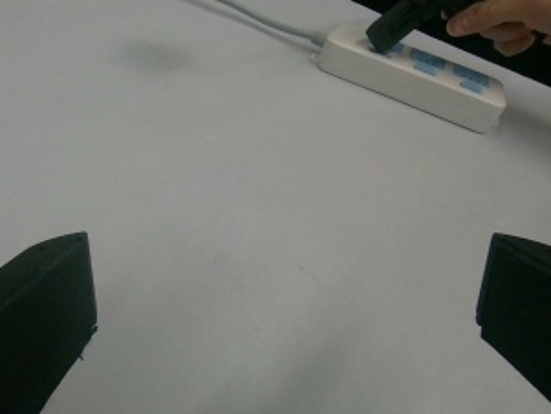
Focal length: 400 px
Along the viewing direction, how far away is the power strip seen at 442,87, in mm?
roughly 340mm
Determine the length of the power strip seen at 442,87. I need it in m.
roughly 0.164m
